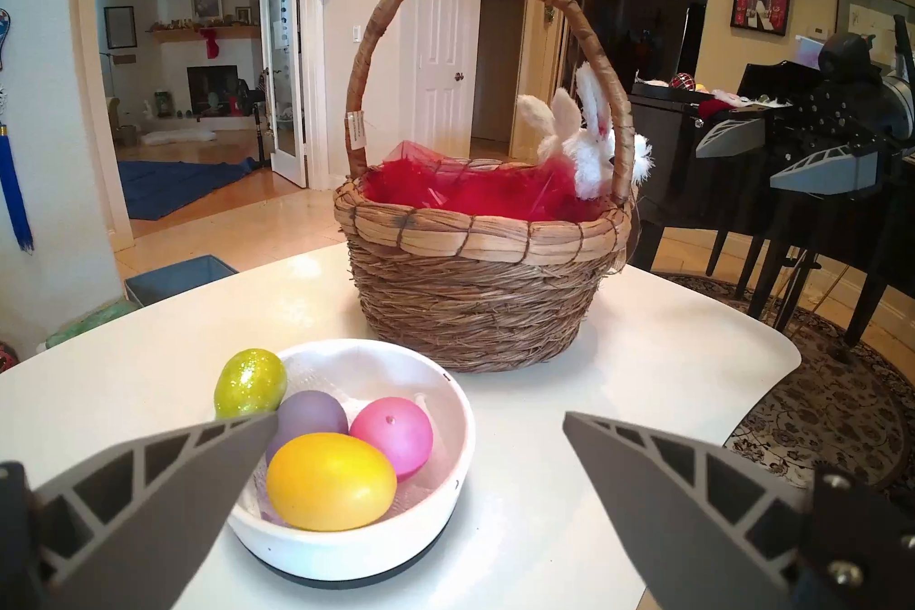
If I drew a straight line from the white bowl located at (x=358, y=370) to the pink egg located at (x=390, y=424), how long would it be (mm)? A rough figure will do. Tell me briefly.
My estimate is 85mm.
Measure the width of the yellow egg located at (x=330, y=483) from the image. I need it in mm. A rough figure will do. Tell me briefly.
Around 38mm, I'd say.
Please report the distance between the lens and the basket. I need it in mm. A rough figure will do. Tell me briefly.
Somewhere near 293mm.
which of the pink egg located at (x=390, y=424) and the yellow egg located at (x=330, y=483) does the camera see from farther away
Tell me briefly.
The more distant is the pink egg.
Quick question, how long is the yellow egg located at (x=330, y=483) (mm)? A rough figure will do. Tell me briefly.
54mm end to end.
